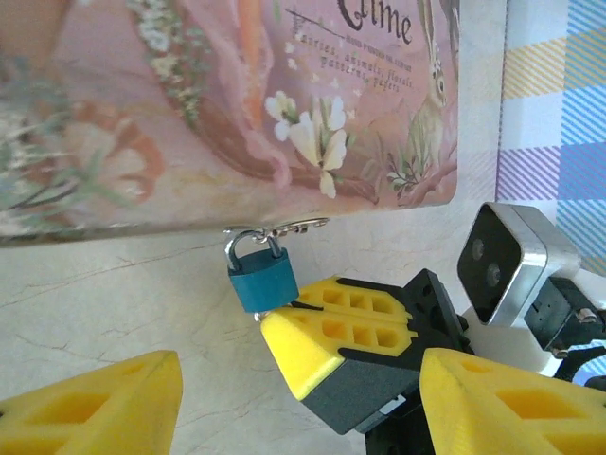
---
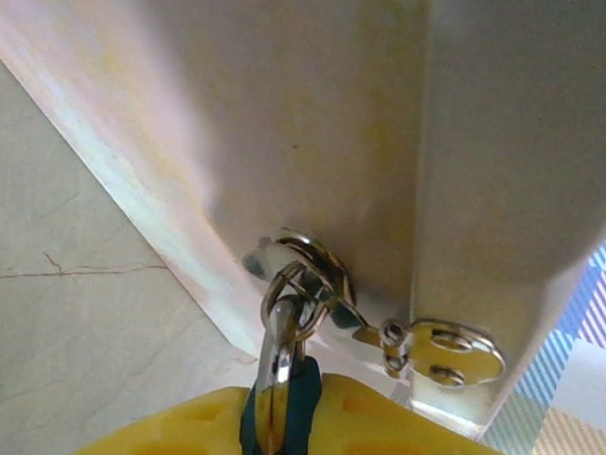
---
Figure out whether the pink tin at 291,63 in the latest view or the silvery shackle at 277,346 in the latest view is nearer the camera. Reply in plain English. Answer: The closer one is the pink tin.
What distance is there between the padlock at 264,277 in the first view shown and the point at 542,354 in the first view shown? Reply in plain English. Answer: Straight line: 4.6 inches.
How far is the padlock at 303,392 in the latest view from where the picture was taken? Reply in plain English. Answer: The camera is 3.2 inches from the padlock at 303,392 in the latest view.
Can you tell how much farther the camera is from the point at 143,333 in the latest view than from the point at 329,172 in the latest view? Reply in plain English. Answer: My estimate is 3.0 inches.
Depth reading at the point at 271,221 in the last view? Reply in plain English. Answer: About 3.3 inches from the camera.
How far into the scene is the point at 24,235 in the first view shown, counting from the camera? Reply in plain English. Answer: The camera is 2.4 inches from the point at 24,235 in the first view shown.
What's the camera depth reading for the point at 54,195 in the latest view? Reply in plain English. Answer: 3.9 inches, roughly.
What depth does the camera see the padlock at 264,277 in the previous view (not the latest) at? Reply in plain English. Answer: Around 5.7 inches.
